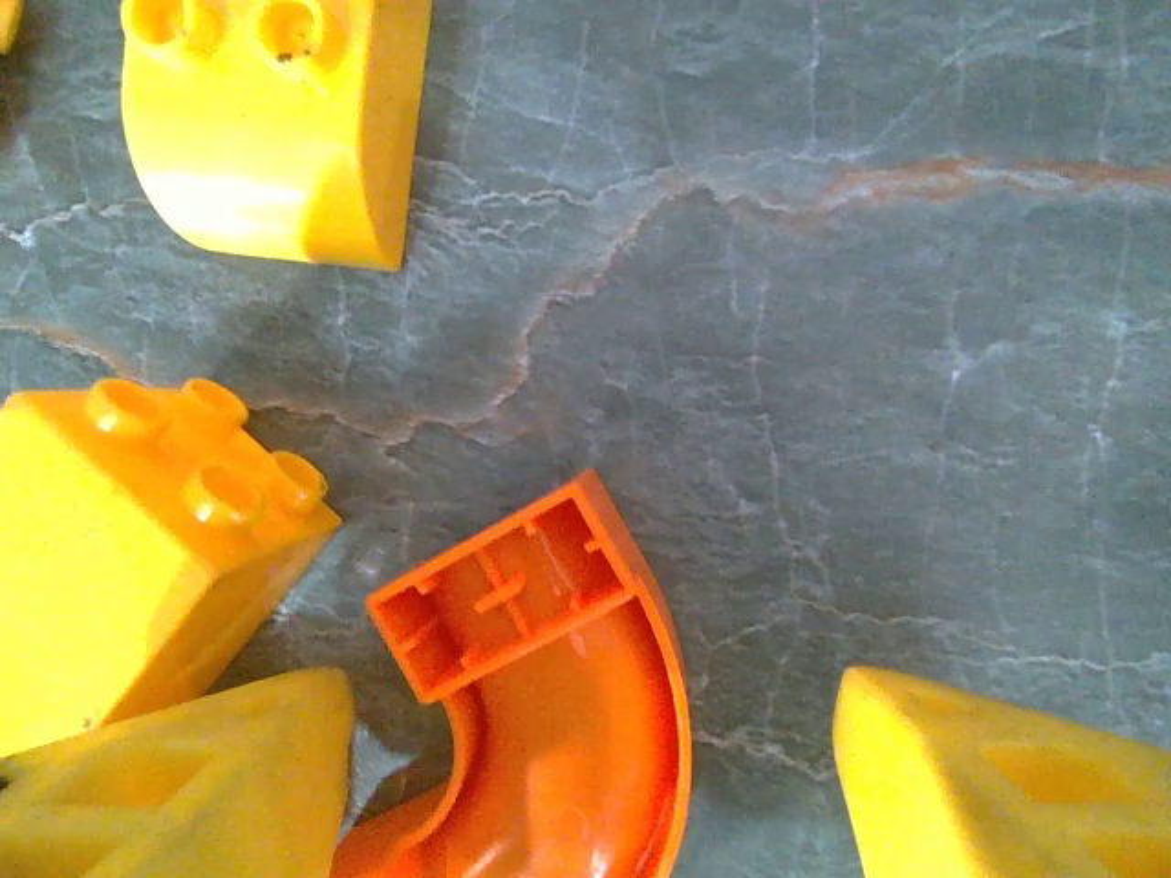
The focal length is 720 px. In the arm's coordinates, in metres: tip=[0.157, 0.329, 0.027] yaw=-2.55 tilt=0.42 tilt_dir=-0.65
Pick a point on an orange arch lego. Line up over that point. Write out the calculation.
Orange arch lego: pixel (549, 705)
Going straight down, the gripper lands at: (602, 681)
Error right in the picture ≈ -0.009 m
Error up in the picture ≈ -0.004 m
Picture right, in the arm's axes = (cos(yaw), sin(yaw)) = (cos(-2.55), sin(-2.55)) = (-0.830, -0.558)
Picture up, in the arm's axes = (-sin(yaw), cos(yaw)) = (0.558, -0.830)
Move = error right × picture right + error up × picture up = -0.009 × (-0.830, -0.558) + (-0.004) × (0.558, -0.830) = (0.005, 0.008) m
Target = tip + move = (0.157, 0.329) + (0.005, 0.008) = (0.162, 0.337) m
Length of the move = √(0.005² + 0.008²) = 0.009 m
Lined up to begin with (within 0.02 m)? 0.009 < 0.02, so yes
